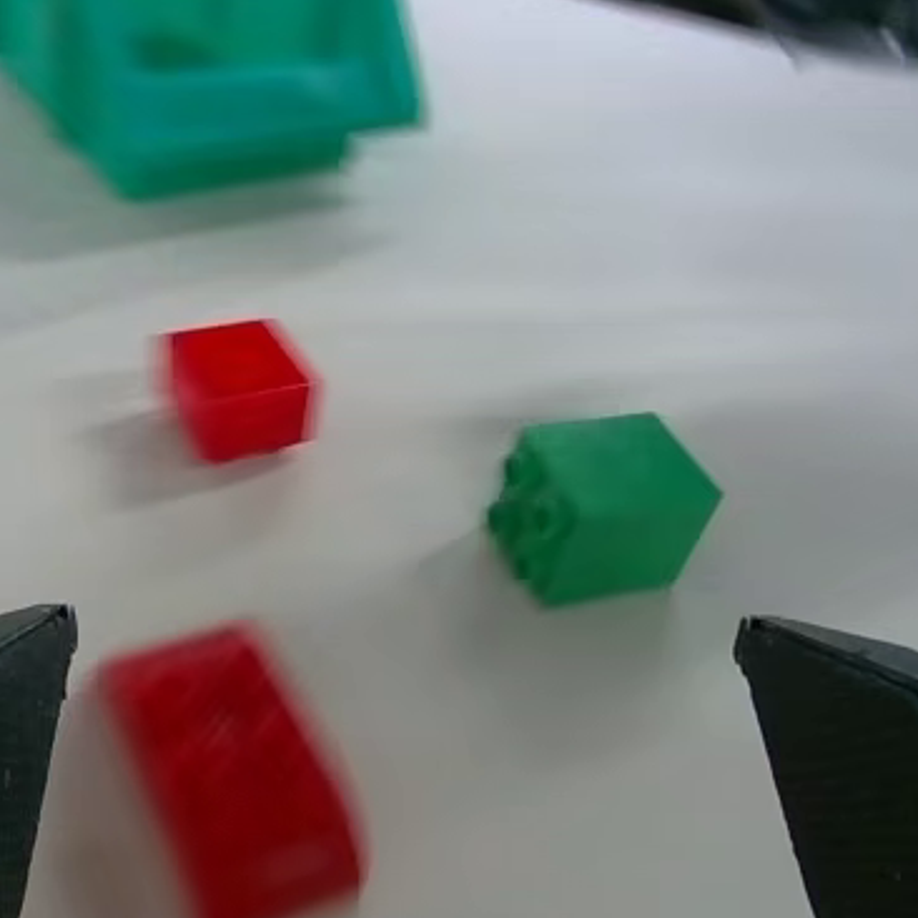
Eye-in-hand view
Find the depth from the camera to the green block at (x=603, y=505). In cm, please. 21.6 centimeters
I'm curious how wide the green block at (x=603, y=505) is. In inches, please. 2.1 inches
